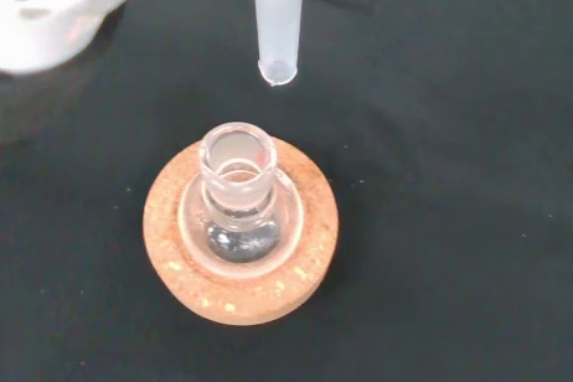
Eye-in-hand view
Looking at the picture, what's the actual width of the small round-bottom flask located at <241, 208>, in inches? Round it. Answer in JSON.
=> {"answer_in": 2}
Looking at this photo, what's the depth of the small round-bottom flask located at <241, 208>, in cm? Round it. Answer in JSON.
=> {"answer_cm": 27}
